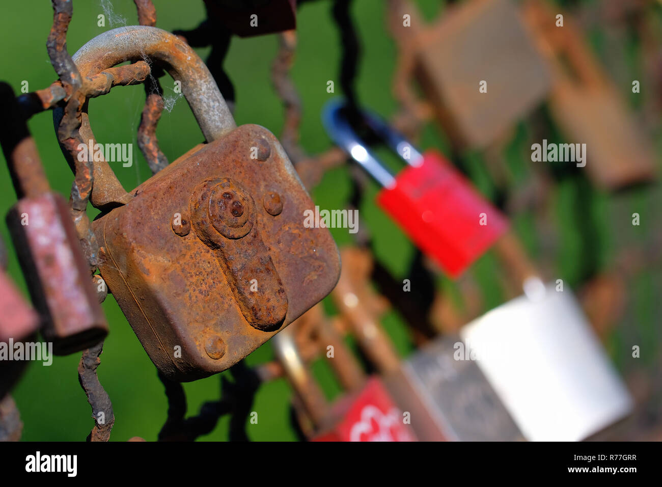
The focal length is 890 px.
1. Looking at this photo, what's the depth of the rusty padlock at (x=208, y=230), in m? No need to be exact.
0.20 metres
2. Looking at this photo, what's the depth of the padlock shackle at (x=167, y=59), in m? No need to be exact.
0.21 metres
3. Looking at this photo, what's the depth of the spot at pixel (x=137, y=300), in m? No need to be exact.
0.20 metres
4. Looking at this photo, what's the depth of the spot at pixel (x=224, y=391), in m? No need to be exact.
0.28 metres
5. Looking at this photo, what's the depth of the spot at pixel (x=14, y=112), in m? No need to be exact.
0.18 metres
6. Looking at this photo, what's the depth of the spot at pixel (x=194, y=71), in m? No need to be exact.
0.21 metres
